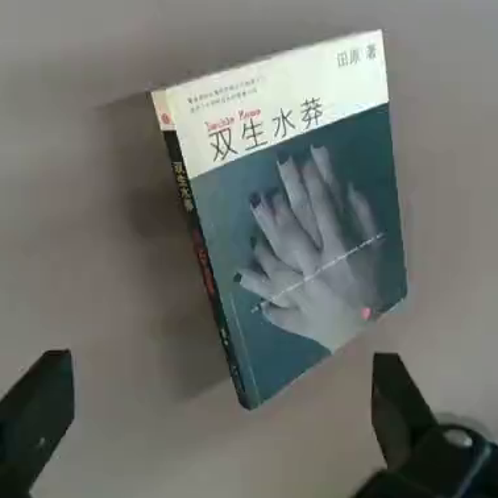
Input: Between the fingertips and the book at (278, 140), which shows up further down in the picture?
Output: the fingertips
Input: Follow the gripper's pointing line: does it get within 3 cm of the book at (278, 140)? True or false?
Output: false
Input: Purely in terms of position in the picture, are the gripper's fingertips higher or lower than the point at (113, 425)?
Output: higher
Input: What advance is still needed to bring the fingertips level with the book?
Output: roughly 16.5 cm
